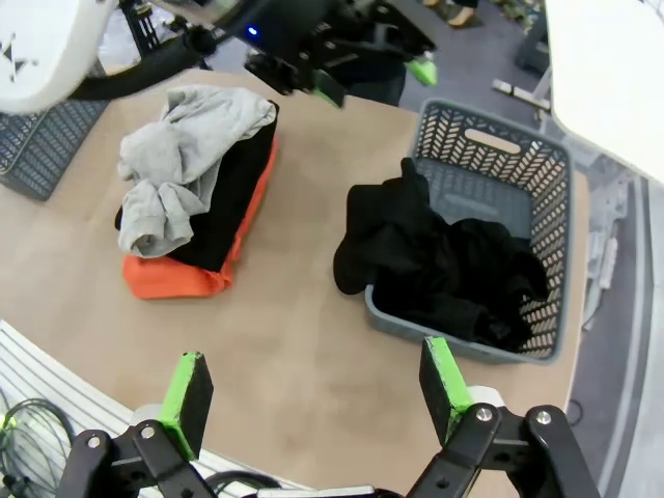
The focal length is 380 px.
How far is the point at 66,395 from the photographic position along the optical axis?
581 millimetres

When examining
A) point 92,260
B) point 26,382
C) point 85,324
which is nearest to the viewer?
point 85,324

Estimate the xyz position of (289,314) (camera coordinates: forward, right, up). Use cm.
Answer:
(49.2, -5.4, -7.3)

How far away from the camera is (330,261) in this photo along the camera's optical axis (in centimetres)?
51.6

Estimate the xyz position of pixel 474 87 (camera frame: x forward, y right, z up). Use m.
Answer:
(1.790, 0.776, 0.929)

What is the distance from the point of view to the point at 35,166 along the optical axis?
0.508 meters

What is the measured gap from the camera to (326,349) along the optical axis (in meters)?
0.476

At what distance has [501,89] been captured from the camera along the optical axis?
1766 mm

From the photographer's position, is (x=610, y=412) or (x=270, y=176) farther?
(x=610, y=412)

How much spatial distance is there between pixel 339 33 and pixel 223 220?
0.286 meters

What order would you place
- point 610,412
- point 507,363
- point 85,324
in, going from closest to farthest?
point 507,363 → point 85,324 → point 610,412

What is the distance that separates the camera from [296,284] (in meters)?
0.505

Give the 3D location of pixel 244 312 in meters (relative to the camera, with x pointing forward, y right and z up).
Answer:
(0.493, -0.116, -0.071)

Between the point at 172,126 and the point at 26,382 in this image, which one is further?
the point at 26,382

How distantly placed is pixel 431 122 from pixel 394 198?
17.1 centimetres

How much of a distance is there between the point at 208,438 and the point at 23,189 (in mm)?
558

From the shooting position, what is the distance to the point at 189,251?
43.6 cm

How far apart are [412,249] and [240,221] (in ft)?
0.706

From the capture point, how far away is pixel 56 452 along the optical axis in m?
0.538

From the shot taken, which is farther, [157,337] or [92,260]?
[92,260]

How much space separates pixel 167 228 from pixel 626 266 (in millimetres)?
1897

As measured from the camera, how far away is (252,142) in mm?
478

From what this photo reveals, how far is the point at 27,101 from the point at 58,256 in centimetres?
49.3
